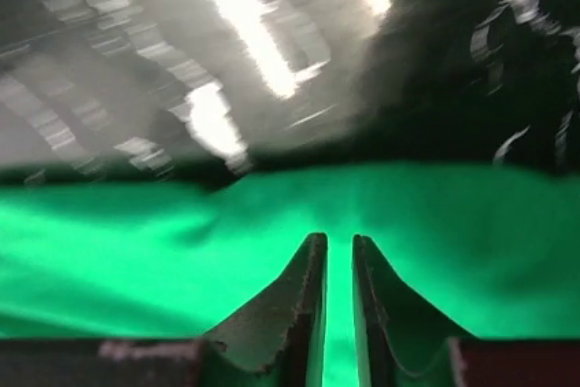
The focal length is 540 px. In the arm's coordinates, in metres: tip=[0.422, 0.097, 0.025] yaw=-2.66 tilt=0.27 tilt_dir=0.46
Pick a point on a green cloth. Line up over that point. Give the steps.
Green cloth: at (523, 254)
Where the gripper would land: (346, 222)
Offset right in the picture ≈ 0.048 m
Offset up in the picture ≈ 0.006 m (measured parallel to the ground, though from here the point appears below the landing spot)
Picture right, in the arm's axes = (cos(yaw), sin(yaw)) = (cos(-2.66), sin(-2.66)) = (-0.886, -0.463)
Picture up, in the arm's axes = (-sin(yaw), cos(yaw)) = (0.463, -0.886)
Move = offset right · picture right + offset up · picture up = 0.048 · (-0.886, -0.463) + 0.006 · (0.463, -0.886) = (-0.040, -0.028) m
Goal = tip + move = (0.422, 0.097) + (-0.040, -0.028) = (0.382, 0.069) m
Length of the move = √((-0.040)² + (-0.028)²) = 0.049 m
Already lined up (within 0.02 m)? 0.049 ≥ 0.02, so no
